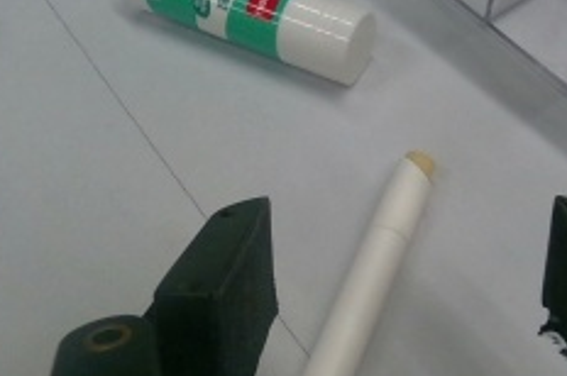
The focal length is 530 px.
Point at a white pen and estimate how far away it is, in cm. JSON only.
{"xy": [355, 318], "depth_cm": 14.1}
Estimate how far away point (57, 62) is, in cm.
19.9
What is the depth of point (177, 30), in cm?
20.4
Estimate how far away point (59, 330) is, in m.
0.15
